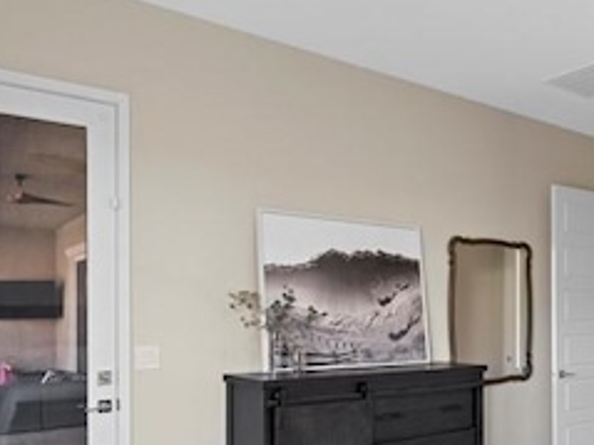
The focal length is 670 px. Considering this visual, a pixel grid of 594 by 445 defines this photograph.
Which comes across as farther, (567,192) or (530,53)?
(567,192)

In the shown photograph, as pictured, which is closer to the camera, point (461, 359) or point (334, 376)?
point (334, 376)

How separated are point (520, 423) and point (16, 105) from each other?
3.85 m

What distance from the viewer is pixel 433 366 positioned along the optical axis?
13.0 ft

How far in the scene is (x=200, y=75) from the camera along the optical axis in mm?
3715

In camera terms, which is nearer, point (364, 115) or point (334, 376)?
point (334, 376)

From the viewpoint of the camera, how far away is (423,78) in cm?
450

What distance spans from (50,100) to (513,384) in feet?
11.6

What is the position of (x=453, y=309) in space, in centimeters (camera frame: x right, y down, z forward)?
(110, 62, 450)

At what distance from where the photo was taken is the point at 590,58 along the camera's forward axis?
4012mm

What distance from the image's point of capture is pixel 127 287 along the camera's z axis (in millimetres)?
3315

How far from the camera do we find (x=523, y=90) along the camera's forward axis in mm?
4609

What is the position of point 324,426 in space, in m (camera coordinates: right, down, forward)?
(0.15, 1.05, 3.30)

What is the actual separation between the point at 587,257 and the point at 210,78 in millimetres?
3230

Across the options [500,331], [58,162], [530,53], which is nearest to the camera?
[58,162]

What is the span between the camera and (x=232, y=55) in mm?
3832

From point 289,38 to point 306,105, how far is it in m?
0.38

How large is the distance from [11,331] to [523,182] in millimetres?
3697

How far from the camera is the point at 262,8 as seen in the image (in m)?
3.61

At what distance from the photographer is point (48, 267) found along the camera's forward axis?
320 centimetres

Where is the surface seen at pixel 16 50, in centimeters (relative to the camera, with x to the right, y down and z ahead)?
(-122, -73, 323)

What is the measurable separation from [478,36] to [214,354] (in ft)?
7.48

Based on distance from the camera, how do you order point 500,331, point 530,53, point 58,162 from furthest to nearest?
1. point 500,331
2. point 530,53
3. point 58,162
